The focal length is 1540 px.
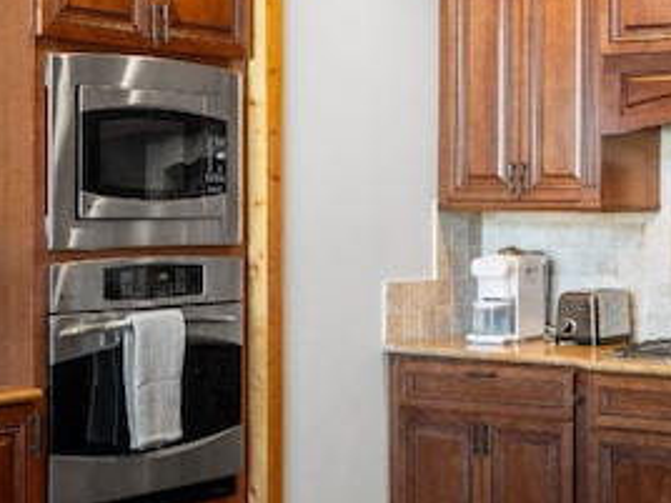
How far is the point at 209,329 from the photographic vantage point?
4870 millimetres

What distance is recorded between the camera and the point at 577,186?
5377mm

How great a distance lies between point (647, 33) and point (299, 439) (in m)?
1.79

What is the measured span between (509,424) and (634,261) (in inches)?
34.6

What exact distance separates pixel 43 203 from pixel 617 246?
2333 millimetres

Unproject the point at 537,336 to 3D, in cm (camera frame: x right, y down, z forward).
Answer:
(76, 32, 575)

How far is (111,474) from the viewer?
4561 millimetres

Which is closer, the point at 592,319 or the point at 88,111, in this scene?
the point at 88,111

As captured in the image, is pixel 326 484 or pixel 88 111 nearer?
pixel 88 111

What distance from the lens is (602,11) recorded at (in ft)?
16.8

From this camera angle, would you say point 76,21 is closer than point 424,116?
Yes

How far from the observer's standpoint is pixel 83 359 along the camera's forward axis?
448 centimetres

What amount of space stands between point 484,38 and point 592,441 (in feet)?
5.13

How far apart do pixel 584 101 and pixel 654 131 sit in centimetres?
37

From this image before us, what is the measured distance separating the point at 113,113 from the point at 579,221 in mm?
2086

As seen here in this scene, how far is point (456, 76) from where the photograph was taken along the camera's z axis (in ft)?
18.7

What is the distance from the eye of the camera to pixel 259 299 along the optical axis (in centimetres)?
503

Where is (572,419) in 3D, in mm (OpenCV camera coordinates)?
(792, 563, 5113)

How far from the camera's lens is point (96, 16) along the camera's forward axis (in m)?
4.51

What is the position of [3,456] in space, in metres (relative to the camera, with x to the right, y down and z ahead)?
(-0.89, 0.56, 4.29)

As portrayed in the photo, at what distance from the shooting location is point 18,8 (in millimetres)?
4362
